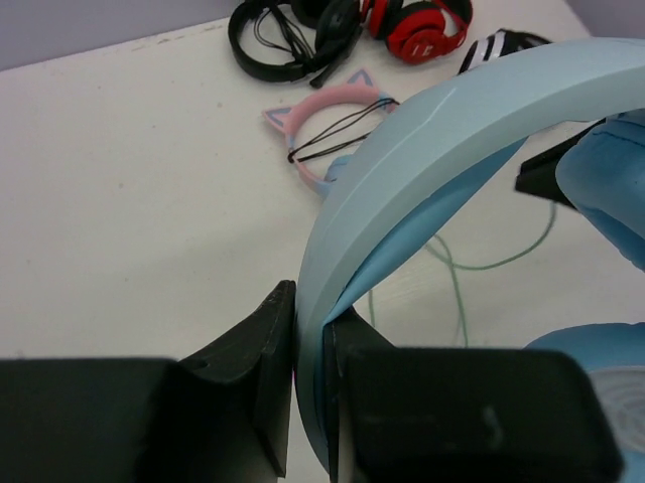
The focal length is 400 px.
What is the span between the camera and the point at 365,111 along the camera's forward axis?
575 mm

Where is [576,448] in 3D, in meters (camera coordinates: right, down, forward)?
(0.019, 0.015, 0.029)

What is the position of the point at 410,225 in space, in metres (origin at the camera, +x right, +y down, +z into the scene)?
(0.020, -0.005, 0.094)

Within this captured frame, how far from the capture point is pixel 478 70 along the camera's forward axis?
0.095m

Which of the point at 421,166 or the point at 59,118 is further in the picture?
the point at 59,118

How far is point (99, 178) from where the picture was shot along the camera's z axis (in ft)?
1.715

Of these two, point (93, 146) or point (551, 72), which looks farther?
point (93, 146)

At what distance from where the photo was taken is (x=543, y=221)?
0.543 metres

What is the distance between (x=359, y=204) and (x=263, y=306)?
1.70 inches

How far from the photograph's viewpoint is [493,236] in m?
0.530

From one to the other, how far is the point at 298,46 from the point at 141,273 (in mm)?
386

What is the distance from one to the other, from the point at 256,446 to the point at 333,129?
1.769ft

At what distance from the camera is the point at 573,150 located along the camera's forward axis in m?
0.141

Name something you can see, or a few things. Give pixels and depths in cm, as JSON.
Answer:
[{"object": "blue ear cup", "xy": [611, 187], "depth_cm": 12.4}, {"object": "light blue headband", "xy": [454, 131], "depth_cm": 8.3}]

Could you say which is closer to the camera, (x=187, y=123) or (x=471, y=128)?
(x=471, y=128)

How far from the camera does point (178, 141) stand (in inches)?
21.59

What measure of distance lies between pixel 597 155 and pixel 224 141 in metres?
0.498

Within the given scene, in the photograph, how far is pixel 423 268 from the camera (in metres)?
0.510
